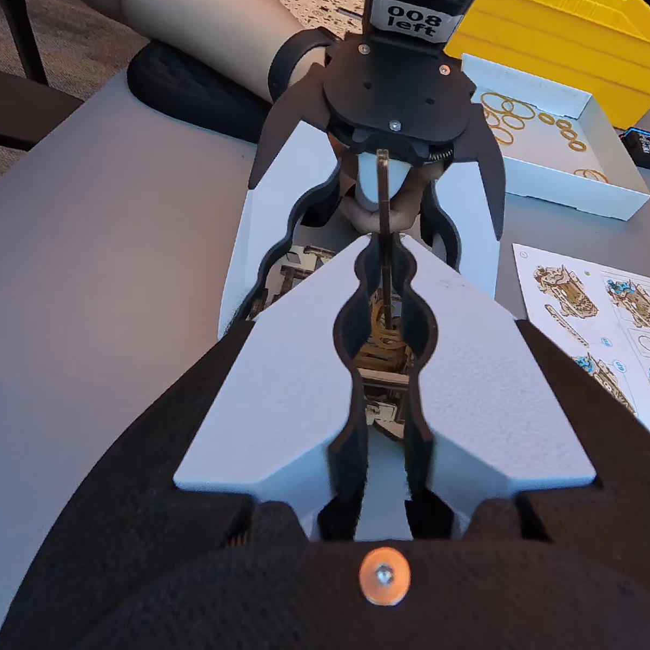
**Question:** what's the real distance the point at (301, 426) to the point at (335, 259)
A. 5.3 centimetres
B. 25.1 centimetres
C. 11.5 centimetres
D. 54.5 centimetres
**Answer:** A

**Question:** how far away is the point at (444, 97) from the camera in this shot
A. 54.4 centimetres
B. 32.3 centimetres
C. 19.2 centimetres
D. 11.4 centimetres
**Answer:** C

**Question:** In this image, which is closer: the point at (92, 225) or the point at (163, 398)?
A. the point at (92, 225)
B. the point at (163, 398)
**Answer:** B

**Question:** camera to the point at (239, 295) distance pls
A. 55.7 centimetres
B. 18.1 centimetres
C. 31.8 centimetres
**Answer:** B

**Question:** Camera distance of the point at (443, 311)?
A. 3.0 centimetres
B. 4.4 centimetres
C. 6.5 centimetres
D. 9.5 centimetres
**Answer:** D

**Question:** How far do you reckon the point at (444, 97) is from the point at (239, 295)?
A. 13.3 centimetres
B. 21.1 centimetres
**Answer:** A

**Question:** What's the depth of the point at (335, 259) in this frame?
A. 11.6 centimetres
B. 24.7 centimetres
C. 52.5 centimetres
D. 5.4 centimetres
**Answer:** A

